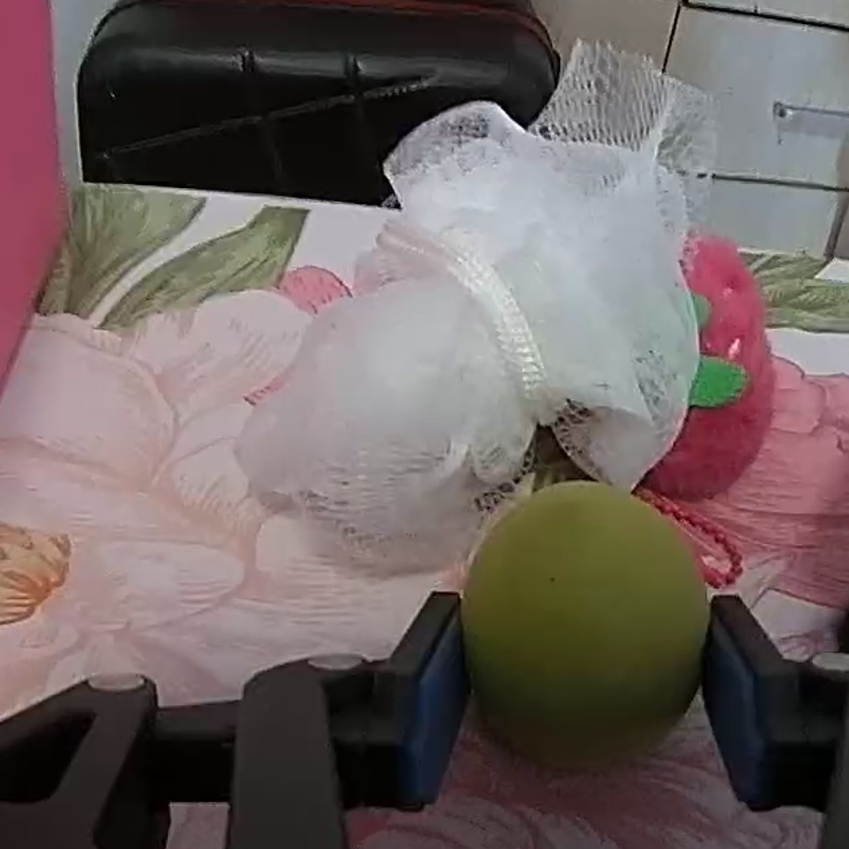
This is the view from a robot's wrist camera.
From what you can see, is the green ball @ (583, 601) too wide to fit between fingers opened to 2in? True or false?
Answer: false
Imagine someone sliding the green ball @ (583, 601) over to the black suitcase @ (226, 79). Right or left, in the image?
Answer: left
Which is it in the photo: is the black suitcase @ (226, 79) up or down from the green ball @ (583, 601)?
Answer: up
